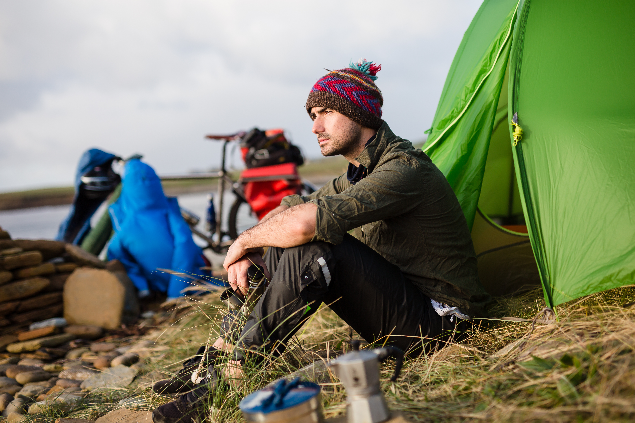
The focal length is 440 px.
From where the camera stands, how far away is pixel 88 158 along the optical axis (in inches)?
178

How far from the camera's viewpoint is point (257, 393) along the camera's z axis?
118 centimetres

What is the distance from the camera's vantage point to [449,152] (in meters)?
2.33

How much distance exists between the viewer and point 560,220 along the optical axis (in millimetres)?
1779

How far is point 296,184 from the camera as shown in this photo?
496 centimetres

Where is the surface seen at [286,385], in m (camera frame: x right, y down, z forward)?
(-0.08, 0.47, 1.19)

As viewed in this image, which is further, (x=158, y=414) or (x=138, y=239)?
(x=138, y=239)

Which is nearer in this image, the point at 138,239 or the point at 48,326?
the point at 48,326

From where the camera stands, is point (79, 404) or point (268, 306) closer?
point (268, 306)

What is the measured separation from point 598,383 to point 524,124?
1101 millimetres

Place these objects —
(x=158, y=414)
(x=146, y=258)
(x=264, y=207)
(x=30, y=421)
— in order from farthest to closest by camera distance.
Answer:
(x=264, y=207)
(x=146, y=258)
(x=30, y=421)
(x=158, y=414)

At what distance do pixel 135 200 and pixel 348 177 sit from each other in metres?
2.70

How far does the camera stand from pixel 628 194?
5.51 ft

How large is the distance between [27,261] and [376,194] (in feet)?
10.6

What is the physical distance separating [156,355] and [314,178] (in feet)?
28.6

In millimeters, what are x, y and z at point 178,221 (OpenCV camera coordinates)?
(-1312, 90, 4168)

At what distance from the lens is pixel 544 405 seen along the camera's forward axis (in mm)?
1178

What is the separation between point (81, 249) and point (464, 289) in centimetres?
342

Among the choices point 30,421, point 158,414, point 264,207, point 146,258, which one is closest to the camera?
point 158,414

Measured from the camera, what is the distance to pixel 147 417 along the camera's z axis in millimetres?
1732

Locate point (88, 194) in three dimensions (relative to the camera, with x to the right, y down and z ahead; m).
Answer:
(-2.38, -0.18, 4.58)

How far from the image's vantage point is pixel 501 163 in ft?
10.8

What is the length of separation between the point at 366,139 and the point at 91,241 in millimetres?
3516
